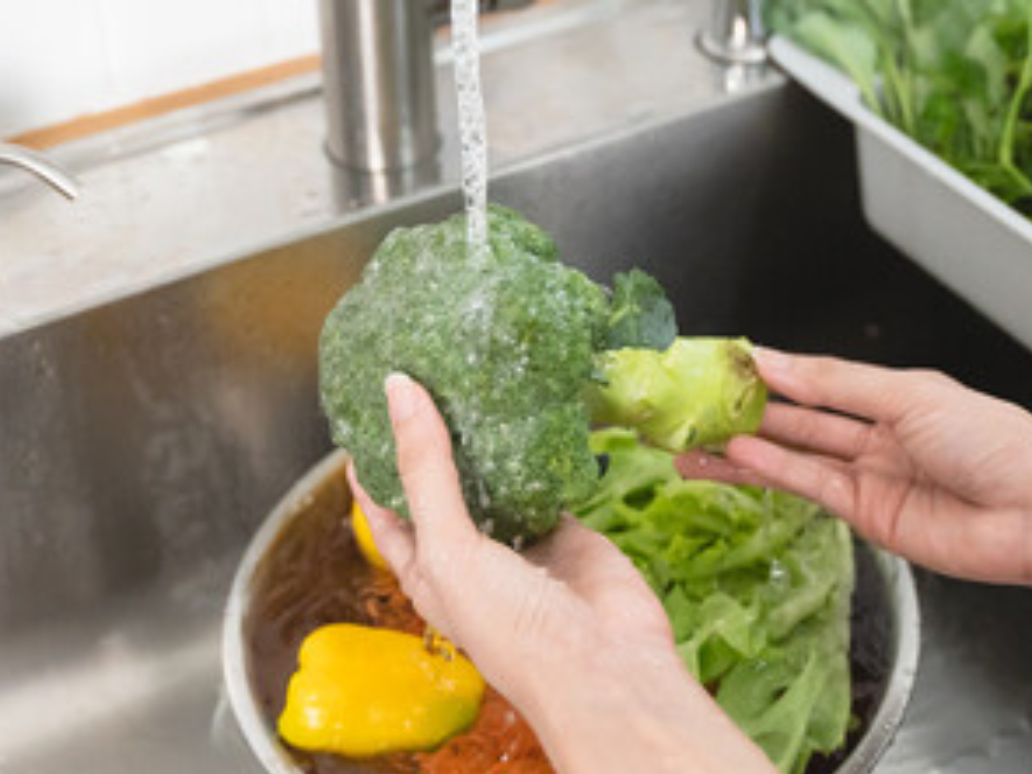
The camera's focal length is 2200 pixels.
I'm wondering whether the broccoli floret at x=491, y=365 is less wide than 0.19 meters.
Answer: yes
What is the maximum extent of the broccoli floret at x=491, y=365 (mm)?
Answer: 184 millimeters
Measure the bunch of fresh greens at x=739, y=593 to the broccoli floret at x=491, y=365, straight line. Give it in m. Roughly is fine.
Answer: 0.23 meters
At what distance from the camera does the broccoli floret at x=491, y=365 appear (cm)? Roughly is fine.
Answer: 89 centimeters
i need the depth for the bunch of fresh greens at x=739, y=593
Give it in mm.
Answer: 1066 millimeters
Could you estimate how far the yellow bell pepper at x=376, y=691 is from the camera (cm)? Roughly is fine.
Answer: 101 centimeters
